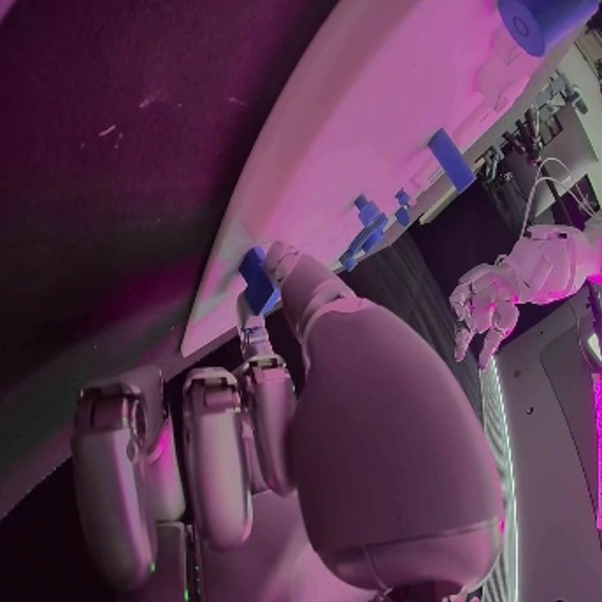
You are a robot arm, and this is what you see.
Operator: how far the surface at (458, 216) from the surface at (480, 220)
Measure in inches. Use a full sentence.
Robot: The distance from the surface at (458, 216) to the surface at (480, 220) is 9.2 inches.
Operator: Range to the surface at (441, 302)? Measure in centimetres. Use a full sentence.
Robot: From the viewpoint of this photo, the surface at (441, 302) is 241.7 centimetres away.
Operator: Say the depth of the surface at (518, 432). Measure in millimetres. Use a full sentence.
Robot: The surface at (518, 432) has a depth from the camera of 1403 millimetres.
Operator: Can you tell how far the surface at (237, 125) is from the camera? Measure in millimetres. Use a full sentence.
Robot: The camera is separated from the surface at (237, 125) by 69 millimetres.
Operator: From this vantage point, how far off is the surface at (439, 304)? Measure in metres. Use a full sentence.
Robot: From the lens, the surface at (439, 304) is about 2.328 metres away.
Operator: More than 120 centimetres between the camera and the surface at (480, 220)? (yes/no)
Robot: Yes
